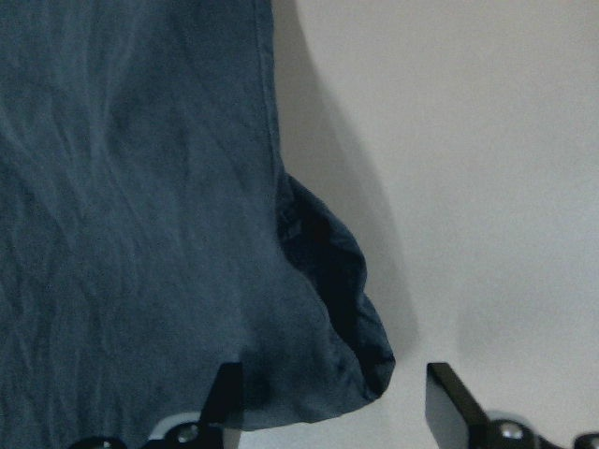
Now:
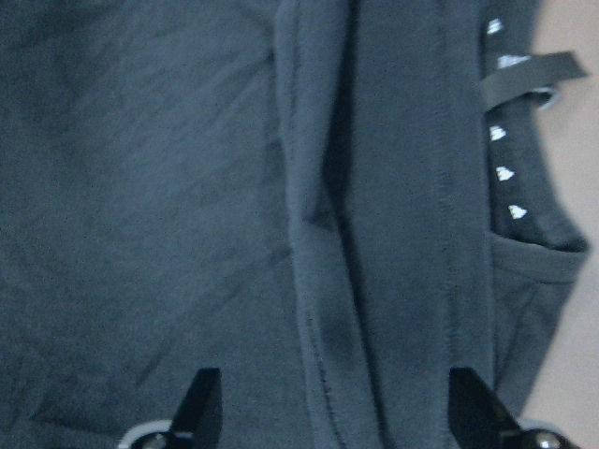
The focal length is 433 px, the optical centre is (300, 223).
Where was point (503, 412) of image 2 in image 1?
on the gripper
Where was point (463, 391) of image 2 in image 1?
on the gripper
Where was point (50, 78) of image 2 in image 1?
out of view
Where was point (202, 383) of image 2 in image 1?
on the gripper
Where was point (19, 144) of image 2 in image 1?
out of view
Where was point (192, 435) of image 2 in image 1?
on the gripper
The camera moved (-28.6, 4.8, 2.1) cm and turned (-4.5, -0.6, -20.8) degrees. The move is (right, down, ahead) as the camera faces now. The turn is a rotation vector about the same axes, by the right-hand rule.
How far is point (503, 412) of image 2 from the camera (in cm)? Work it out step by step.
Same point in image 1: it moves with the camera, so can't triangulate
Depth by eye ~ 11.0 cm
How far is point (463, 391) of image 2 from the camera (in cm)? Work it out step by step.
Same point in image 1: it moves with the camera, so can't triangulate
Depth by eye ~ 12.6 cm
